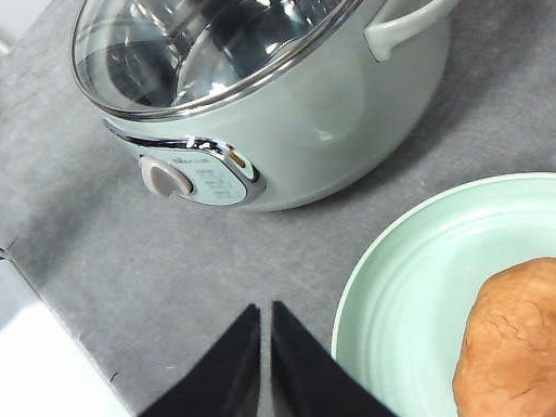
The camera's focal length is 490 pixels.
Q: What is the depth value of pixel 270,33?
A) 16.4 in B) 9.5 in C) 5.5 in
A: A) 16.4 in
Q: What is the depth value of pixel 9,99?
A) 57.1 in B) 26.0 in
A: B) 26.0 in
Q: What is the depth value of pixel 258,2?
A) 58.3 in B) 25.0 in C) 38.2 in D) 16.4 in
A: D) 16.4 in
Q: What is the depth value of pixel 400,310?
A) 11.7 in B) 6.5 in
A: A) 11.7 in
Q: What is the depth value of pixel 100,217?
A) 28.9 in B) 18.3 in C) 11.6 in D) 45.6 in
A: B) 18.3 in
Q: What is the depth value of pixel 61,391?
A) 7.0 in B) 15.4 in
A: B) 15.4 in
